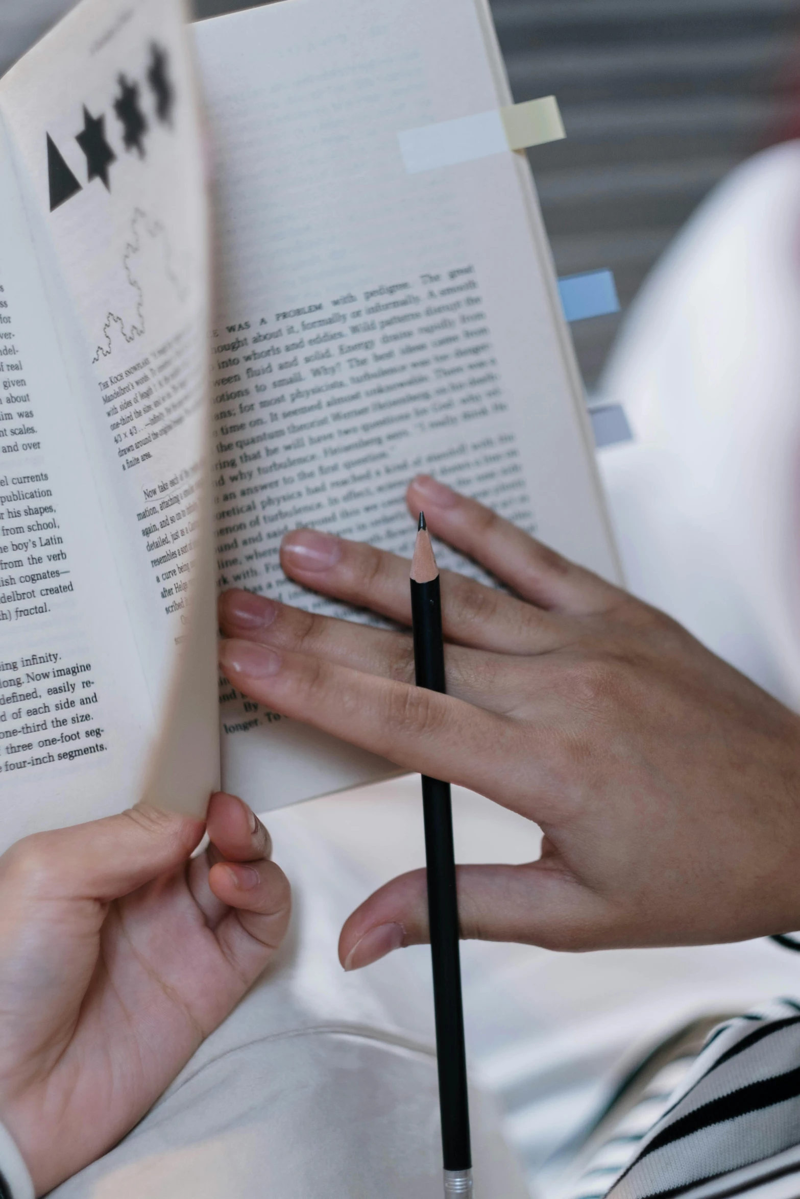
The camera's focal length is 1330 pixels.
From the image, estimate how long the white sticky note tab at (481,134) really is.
The object referred to as the white sticky note tab at (481,134) is roughly 48 mm long.
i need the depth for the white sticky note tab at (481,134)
The white sticky note tab at (481,134) lies at roughly 388 mm from the camera.
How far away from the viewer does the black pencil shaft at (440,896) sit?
The z-distance from the camera to the black pencil shaft at (440,896) is 318 mm.
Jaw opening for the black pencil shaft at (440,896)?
The black pencil shaft at (440,896) measures 6 mm across.
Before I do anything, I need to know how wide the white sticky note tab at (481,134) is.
Edge to edge, the white sticky note tab at (481,134) spans 13 mm.
